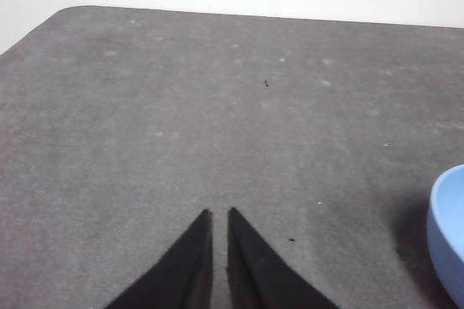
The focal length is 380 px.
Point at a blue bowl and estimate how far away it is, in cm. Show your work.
Position in the image: (462, 238)
Edge pixels: (456, 166), (456, 304)
Apparent span = 304 − 166 = 138 px
True span ≈ 8.7 cm
Distance = focal length × true span ÷ apparent span = 380 × 8.7 ÷ 138 = 24.0 cm
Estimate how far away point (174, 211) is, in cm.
28.3
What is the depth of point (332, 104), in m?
0.436
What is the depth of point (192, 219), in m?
0.278
